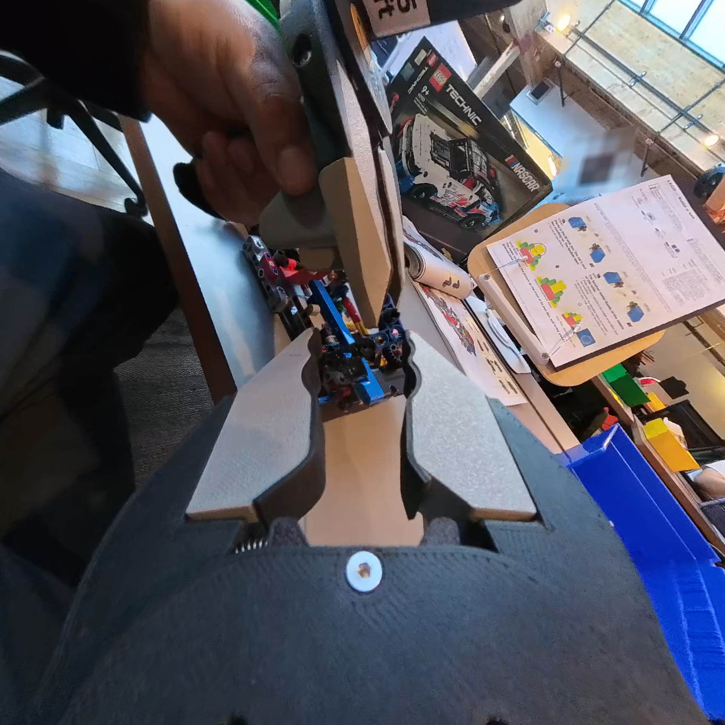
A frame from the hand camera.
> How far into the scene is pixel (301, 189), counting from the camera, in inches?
about 5.2 in
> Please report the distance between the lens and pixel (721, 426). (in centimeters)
about 456.8 cm
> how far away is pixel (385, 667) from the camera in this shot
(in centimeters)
about 4.0 cm
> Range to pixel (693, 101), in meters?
about 4.651 m
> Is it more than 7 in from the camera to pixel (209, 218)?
yes
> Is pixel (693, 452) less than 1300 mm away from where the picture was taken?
no
